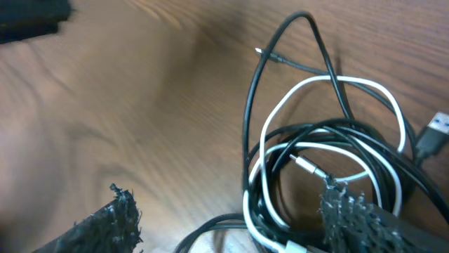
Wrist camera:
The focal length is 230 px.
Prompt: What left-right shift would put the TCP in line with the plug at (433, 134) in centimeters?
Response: Right: 16.1 cm

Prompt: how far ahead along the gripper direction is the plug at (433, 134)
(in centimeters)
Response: 8.3 cm

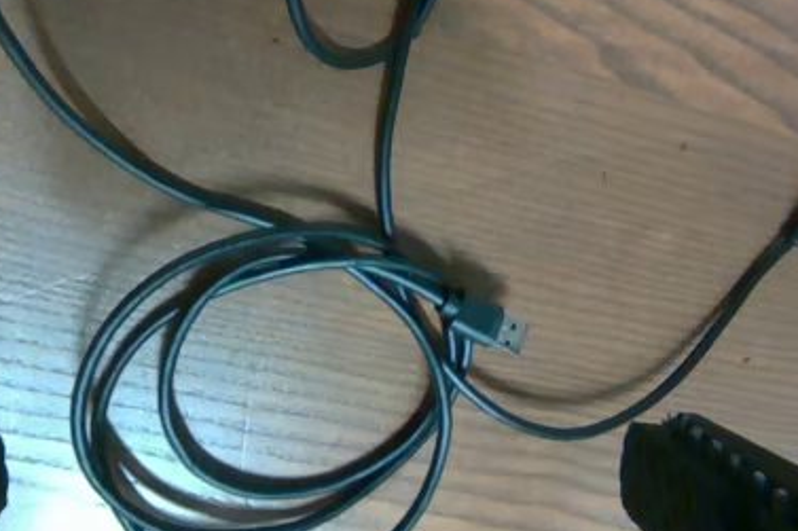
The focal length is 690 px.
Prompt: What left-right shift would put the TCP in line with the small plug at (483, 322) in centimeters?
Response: Right: 6.0 cm

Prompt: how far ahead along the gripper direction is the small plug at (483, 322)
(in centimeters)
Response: 12.6 cm

